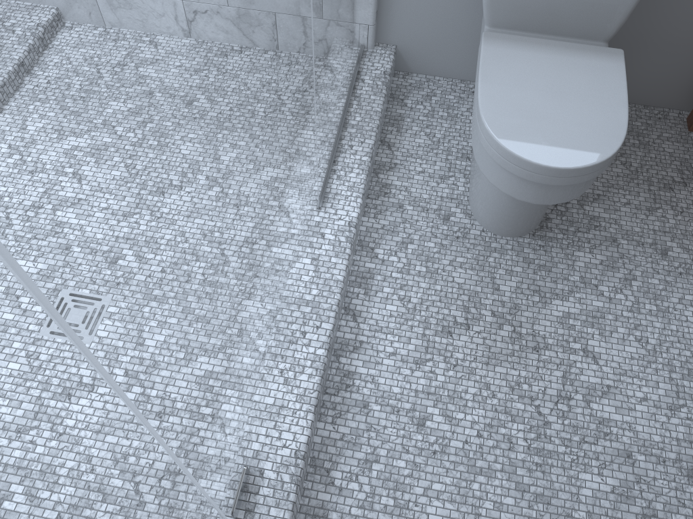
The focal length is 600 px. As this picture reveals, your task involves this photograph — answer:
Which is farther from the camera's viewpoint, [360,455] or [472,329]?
[472,329]

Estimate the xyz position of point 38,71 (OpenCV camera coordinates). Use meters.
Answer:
(-1.28, -0.78, 2.50)

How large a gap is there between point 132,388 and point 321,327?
0.71 metres

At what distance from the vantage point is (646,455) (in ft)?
4.66

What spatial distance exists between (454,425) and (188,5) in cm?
185

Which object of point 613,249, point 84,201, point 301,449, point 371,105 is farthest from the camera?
point 84,201

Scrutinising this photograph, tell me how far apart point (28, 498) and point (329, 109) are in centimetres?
176

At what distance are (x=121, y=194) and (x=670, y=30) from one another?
1872 mm

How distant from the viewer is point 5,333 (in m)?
2.13

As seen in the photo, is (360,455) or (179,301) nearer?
(360,455)

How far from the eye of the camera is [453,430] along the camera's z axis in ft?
4.74

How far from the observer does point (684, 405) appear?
149 centimetres

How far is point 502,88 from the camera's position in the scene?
143 centimetres

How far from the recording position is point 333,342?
1536 millimetres

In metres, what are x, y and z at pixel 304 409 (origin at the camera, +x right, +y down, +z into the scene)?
(-0.09, 0.34, 1.36)

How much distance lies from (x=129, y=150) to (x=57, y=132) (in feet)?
1.29

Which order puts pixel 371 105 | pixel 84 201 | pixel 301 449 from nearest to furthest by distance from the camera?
pixel 301 449, pixel 371 105, pixel 84 201

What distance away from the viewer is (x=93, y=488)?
179 cm

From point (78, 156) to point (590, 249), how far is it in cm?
184

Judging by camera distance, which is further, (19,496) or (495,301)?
(19,496)

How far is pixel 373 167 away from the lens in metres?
1.90

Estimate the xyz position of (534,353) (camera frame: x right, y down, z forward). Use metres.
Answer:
(0.49, 0.24, 1.56)

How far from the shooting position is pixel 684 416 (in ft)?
4.83
